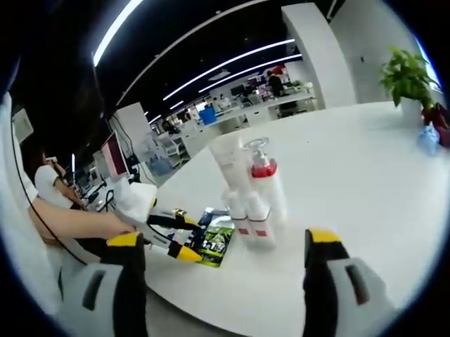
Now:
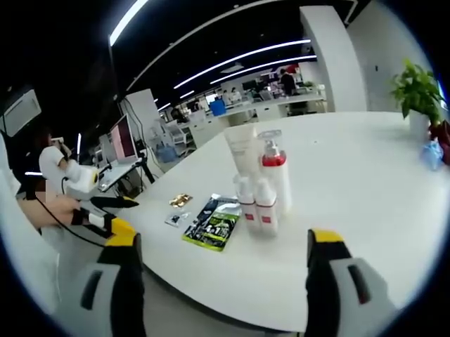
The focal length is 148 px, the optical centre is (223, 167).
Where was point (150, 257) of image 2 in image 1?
[150, 276]
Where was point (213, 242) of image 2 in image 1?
[210, 258]
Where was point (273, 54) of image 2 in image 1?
[258, 57]
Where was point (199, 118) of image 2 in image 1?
[190, 128]
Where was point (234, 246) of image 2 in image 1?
[231, 261]
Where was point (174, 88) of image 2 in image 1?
[163, 99]
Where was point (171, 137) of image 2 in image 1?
[164, 149]
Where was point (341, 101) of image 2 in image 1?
[330, 97]
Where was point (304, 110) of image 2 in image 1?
[294, 110]
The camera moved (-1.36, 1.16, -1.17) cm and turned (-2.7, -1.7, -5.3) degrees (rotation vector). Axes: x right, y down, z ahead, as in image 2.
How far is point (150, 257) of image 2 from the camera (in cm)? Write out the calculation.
Same point in image 1: (150, 276)
Lens distortion: too large to triangulate
Depth by eye: about 26.1 cm
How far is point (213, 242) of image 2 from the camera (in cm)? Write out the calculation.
Same point in image 1: (210, 258)
Lens distortion: too large to triangulate
Depth by eye: about 26.3 cm
